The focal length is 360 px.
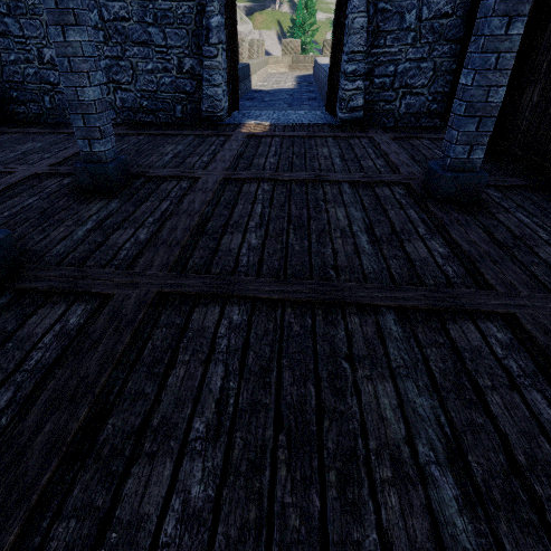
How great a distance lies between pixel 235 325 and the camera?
2554 millimetres

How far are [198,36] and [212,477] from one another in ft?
29.9

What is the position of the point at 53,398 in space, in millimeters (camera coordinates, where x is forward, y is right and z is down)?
(1935, -1252, 687)

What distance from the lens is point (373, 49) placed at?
7.99 metres

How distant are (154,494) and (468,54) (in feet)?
16.1

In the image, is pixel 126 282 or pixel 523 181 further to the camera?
pixel 523 181

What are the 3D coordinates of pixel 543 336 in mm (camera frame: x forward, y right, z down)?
(2535, 1766, 402)

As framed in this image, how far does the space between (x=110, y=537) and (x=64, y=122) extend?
1049cm

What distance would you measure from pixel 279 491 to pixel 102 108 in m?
4.65

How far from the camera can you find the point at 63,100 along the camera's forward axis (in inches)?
345

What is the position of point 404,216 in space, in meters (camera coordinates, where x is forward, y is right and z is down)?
(4.25, 1.47, -0.69)

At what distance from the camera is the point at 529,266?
11.1 ft

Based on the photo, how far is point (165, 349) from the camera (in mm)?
2332

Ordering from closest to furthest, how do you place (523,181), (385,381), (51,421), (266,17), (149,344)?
(51,421)
(385,381)
(149,344)
(523,181)
(266,17)

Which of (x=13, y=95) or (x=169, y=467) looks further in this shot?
(x=13, y=95)

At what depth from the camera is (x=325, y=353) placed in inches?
93.0

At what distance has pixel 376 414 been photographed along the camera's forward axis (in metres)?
2.01

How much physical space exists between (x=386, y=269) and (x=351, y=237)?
2.13ft

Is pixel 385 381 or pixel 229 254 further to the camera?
pixel 229 254

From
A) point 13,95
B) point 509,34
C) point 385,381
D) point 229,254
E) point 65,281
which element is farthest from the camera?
point 13,95

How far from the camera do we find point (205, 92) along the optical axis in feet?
27.4

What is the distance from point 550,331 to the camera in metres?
2.59

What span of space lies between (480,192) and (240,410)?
13.3 feet
